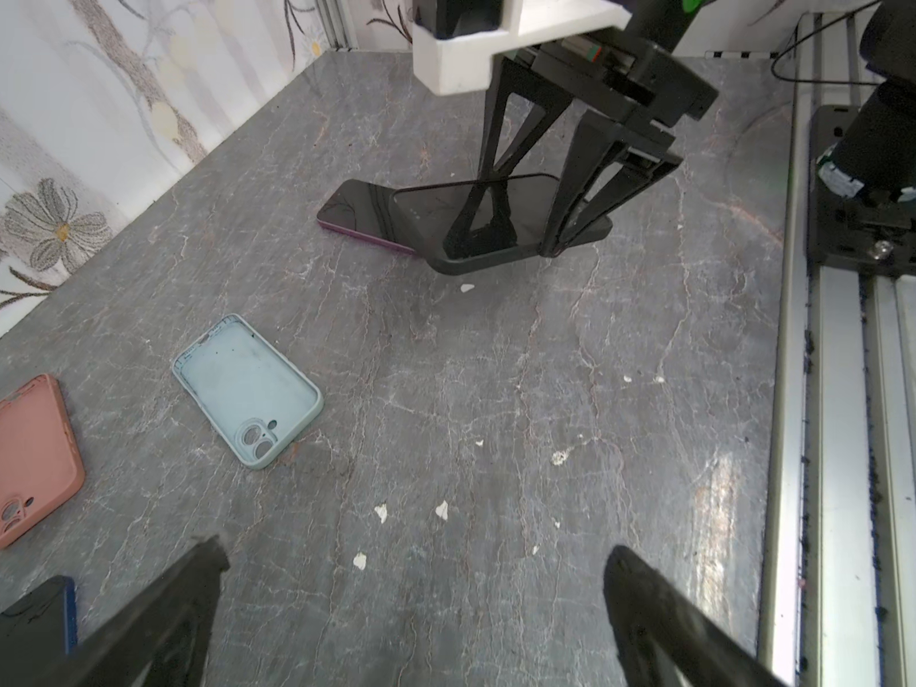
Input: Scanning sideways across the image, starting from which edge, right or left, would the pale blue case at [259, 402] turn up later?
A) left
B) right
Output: B
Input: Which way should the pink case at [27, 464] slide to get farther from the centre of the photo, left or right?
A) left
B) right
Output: A
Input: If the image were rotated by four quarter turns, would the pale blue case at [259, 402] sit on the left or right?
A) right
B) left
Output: B
